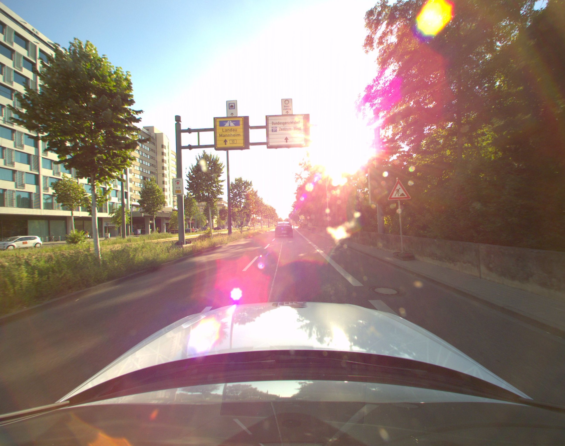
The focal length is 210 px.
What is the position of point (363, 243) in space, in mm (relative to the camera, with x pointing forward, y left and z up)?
(12811, -4690, -1310)

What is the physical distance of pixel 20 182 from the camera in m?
30.1

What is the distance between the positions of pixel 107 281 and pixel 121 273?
0.54 meters

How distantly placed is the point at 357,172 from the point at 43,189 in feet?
151

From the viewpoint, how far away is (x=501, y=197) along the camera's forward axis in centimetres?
541

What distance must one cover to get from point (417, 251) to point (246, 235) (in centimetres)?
1785

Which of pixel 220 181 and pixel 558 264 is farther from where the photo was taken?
pixel 220 181

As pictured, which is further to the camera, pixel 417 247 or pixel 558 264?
pixel 417 247

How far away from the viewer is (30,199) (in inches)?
1232

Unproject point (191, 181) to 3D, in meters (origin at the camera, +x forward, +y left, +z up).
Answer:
(16.54, 7.40, 3.09)

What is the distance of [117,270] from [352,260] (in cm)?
770

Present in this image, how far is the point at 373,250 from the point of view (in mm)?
10264

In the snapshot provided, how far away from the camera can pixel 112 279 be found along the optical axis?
558 cm

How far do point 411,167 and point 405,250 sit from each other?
19.3 ft

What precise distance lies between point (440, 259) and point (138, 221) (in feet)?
239

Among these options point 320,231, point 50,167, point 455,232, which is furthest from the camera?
point 50,167

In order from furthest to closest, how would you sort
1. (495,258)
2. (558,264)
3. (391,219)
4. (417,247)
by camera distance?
(391,219), (417,247), (495,258), (558,264)

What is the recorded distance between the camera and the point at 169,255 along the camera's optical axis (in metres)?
8.53

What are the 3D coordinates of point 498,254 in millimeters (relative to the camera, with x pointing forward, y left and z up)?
(4506, -4526, -684)

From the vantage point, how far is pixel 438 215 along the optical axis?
7.66 meters

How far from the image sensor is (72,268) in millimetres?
5212

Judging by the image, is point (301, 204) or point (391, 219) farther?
point (301, 204)

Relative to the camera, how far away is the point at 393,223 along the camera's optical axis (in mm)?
10714
